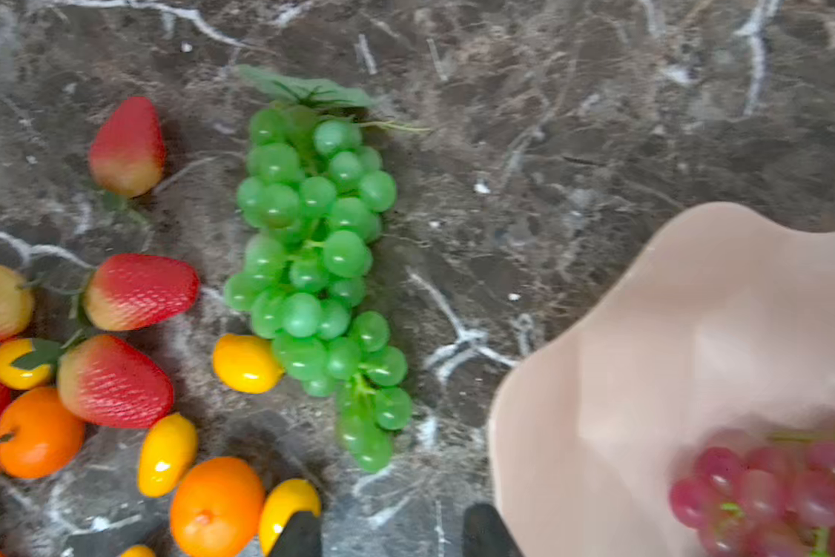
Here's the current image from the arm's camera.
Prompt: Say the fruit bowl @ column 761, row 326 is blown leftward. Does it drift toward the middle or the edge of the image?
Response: the middle

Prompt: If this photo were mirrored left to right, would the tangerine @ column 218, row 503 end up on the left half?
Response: no

